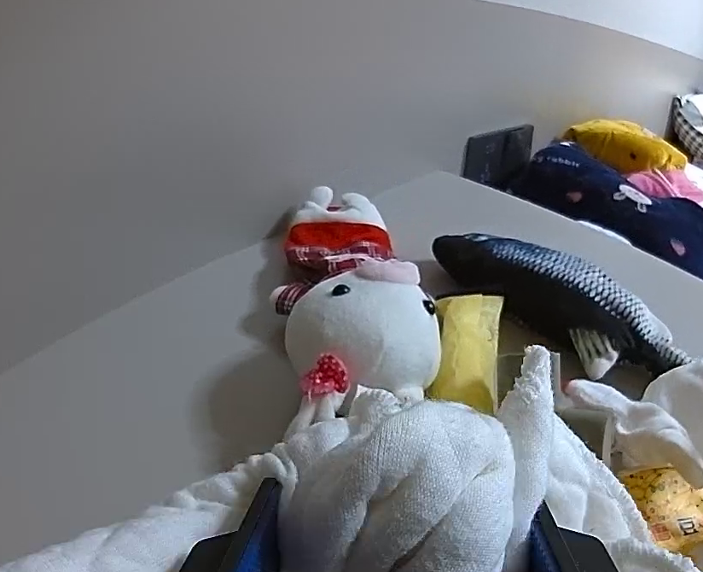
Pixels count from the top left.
Give the depth of the surface at (x=314, y=246) relative to the camera. Roughly 0.399 m from the viewpoint.
depth of the surface at (x=53, y=20) It's roughly 0.243 m from the lens.
What's the depth of the yellow pouch @ (x=674, y=504) in this frame? 0.208 m, roughly.
What distance separates the surface at (x=107, y=415) from the camera? It's 0.277 m away.
Camera-to-surface at (x=386, y=8) range? About 0.439 m from the camera.
How far is the surface at (x=505, y=94) located from the yellow pouch @ (x=674, y=504)? Straight line: 0.579 m.
Which is farther away in this picture, the surface at (x=695, y=545) or the surface at (x=505, y=94)? I'd go with the surface at (x=505, y=94).
How far do you reckon the surface at (x=695, y=545) is from the surface at (x=107, y=415)? It comes to 0.309 m.
